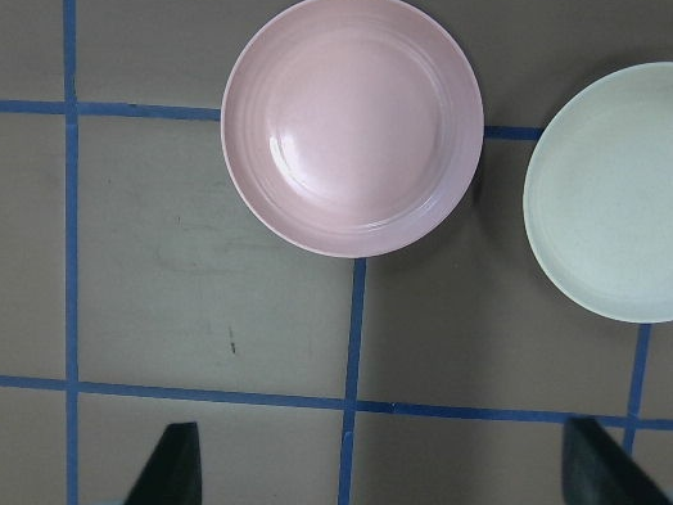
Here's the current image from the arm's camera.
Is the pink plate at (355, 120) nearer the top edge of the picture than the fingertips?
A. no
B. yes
B
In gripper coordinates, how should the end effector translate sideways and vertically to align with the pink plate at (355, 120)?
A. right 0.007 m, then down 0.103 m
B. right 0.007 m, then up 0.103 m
B
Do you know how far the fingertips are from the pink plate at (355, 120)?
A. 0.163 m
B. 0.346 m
B
